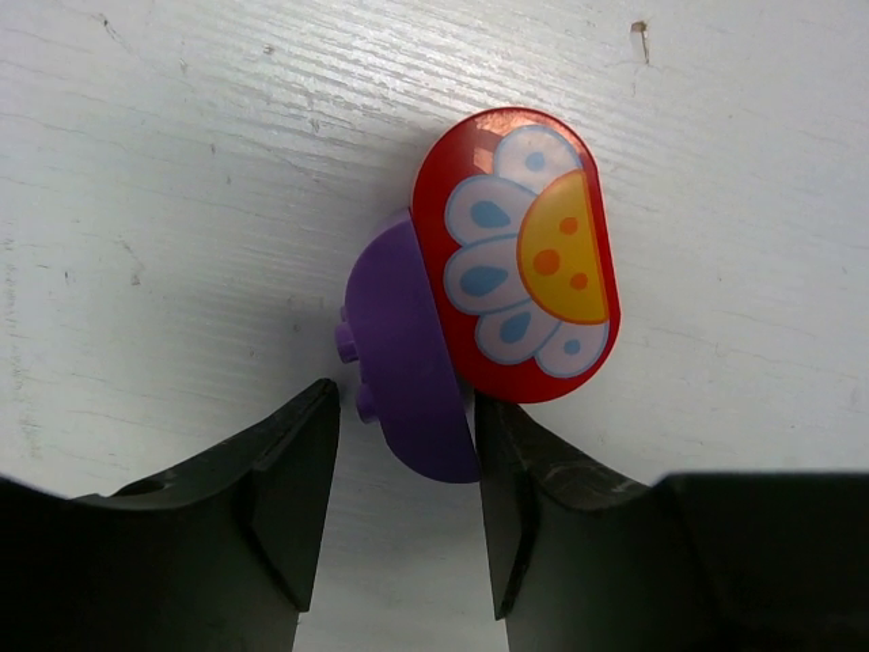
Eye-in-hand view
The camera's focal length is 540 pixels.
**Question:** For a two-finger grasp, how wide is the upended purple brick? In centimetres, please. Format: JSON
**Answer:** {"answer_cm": 2.1}

